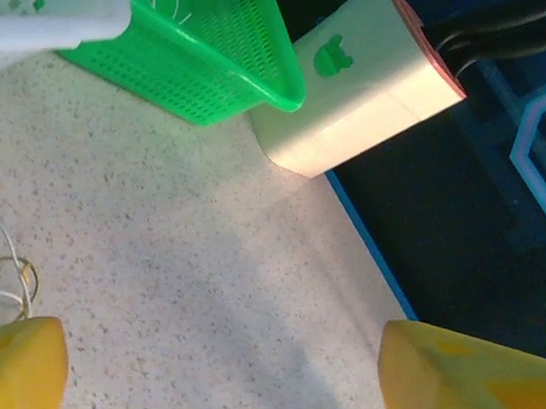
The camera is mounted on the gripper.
Looking across the image horizontally, which side of the green basket seen at (207, 68) are the gripper fingers on? right
Would the gripper fingertips overshoot the green basket seen at (207, 68) given a forward move of 700mm? Return a boolean. True
